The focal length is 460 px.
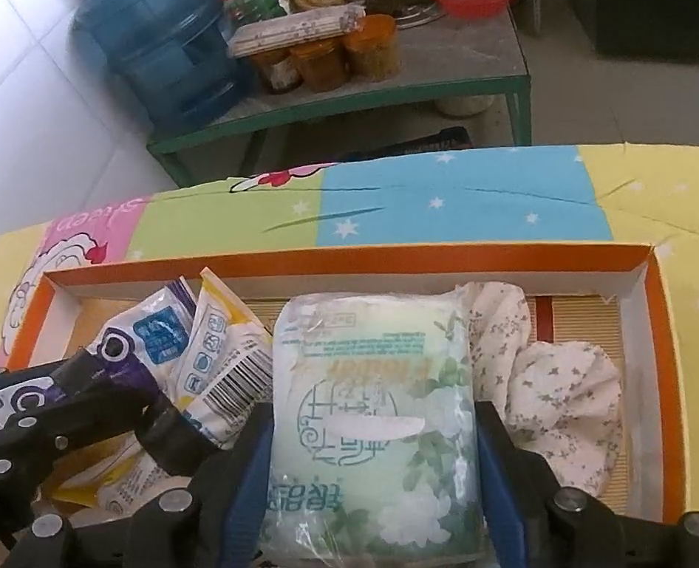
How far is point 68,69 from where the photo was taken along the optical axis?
690mm

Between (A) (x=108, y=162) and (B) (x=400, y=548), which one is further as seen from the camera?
(A) (x=108, y=162)

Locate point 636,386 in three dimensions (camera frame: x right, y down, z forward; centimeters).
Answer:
(9.5, 3.4, 12.7)

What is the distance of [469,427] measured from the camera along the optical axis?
0.102 m

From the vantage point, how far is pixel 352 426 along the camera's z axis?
0.345 feet

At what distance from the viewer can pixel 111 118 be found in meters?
0.819

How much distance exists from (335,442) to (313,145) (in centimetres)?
148.4

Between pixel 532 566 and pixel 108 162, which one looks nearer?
pixel 532 566

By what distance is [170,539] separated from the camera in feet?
0.216

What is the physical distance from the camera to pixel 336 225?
0.214 m

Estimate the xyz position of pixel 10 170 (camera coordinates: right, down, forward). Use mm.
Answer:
(-576, -193, 592)

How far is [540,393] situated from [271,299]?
0.395ft

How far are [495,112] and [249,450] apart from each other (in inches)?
58.00

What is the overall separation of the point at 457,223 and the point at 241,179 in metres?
0.133

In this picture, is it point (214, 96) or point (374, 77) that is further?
point (214, 96)

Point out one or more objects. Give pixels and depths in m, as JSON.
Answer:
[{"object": "orange box", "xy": [641, 294], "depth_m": 0.131}, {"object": "pale green floral pack", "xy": [375, 427], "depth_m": 0.104}]

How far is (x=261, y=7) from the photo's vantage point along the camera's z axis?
0.923 m

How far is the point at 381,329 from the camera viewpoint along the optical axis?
11.8cm
